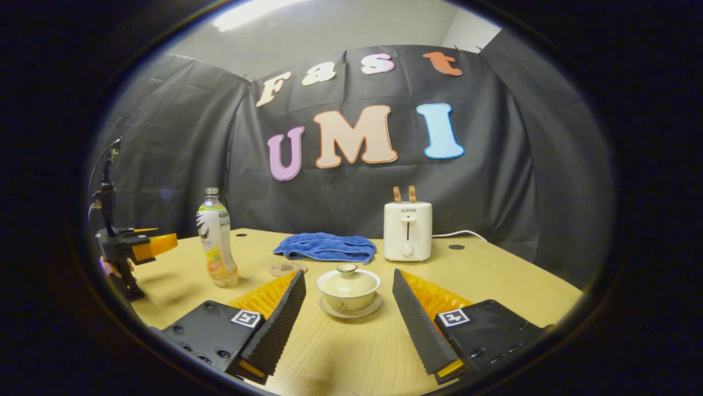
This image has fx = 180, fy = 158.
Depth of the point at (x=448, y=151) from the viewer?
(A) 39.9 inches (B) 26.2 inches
(B)
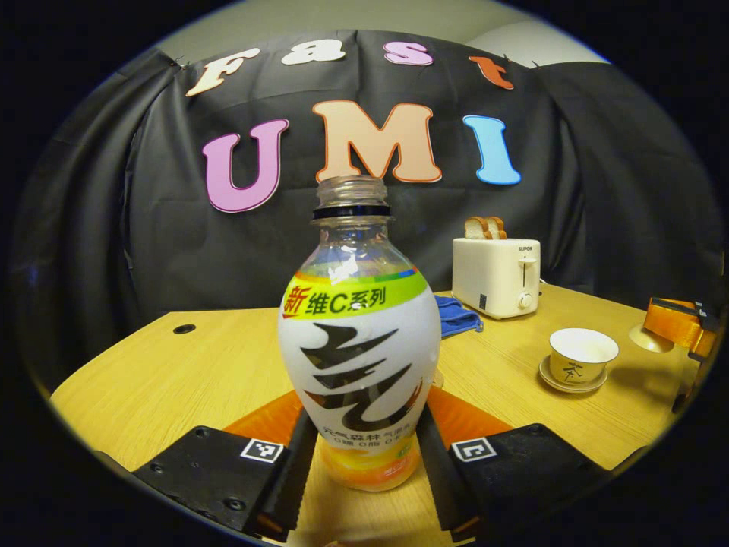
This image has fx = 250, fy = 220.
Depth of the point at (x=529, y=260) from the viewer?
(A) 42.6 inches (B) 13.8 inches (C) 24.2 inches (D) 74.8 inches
(B)
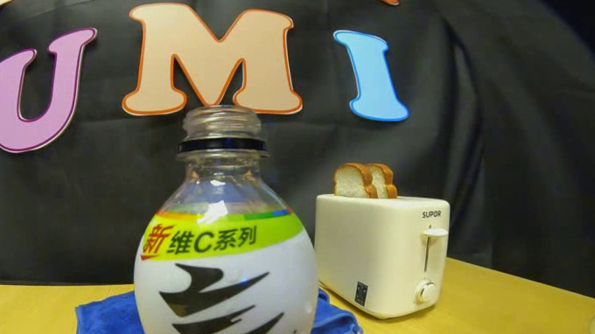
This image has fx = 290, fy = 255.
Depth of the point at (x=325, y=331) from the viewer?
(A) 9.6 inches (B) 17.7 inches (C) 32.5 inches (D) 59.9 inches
(A)
